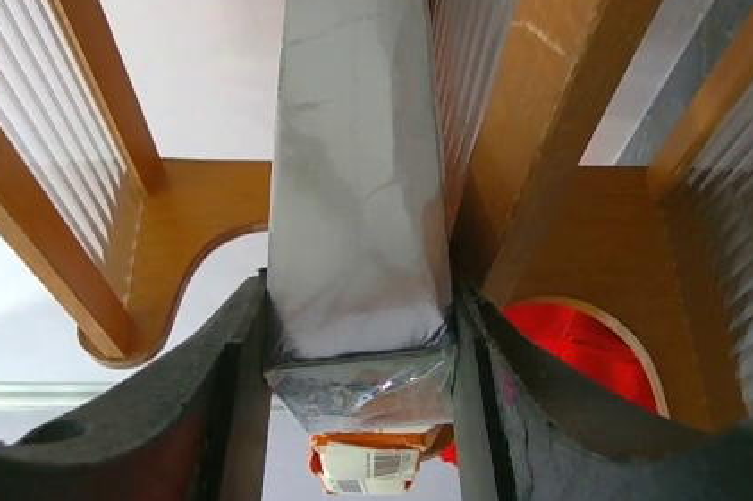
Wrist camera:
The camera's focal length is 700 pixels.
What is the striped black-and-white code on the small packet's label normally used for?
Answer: Being scanned to identify the item.
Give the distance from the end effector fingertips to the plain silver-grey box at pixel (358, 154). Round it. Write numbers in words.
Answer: three centimetres
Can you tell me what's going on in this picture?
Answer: Two dark gripper jaws sit on either side of a long, pale grey box that looks wrapped in clear plastic. Around it is brown wooden furniture with curved edges and ribbed, see-through panels. A small packet with a printed label and a patch of bright red can be seen near the bottom.
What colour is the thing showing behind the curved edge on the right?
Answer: It is bright red.
